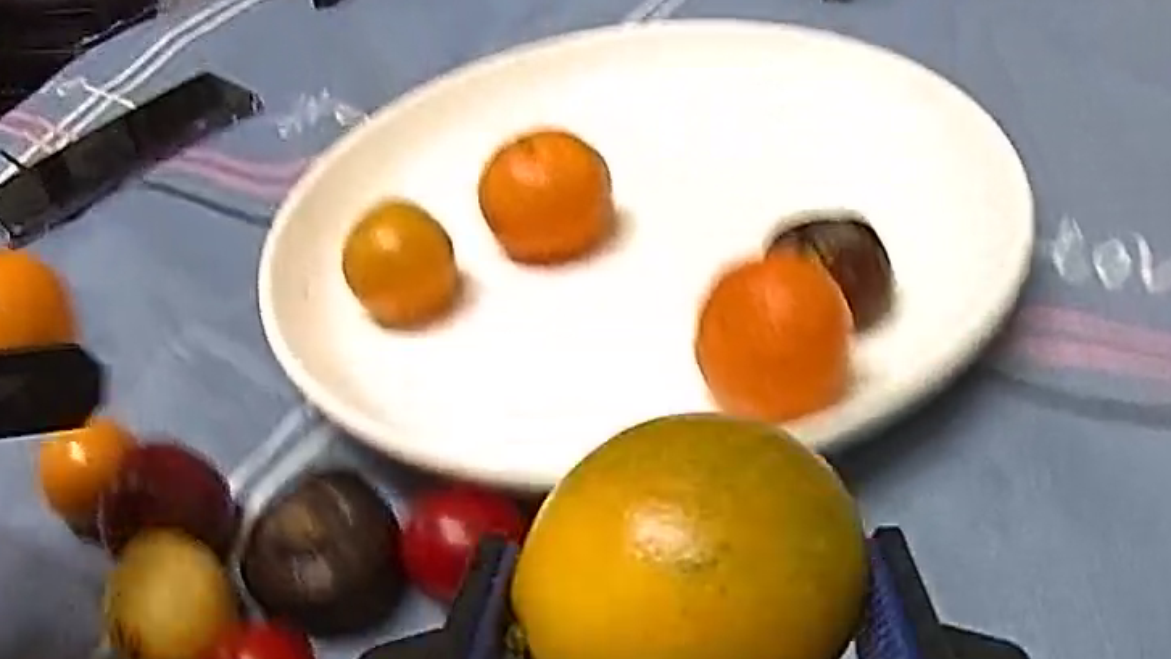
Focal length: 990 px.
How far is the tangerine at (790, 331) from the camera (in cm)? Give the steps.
Real span ≈ 4.3 cm
Opposite edges: (701, 369), (848, 308)
Span in the image = √((848 - 701)² + (369 - 308)²) = 159 px
Distance from the camera = focal length × real span / span in the image = 990 × 4.3 / 159 = 26.8 cm
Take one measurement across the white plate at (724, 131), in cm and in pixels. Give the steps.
Real span ≈ 24.7 cm
Opposite edges: (261, 302), (1032, 195)
Span in the image = √((1032 - 261)² + (302 - 195)²) = 778 px
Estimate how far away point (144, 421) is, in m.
0.297
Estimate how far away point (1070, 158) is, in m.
0.368
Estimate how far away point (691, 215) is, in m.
0.357
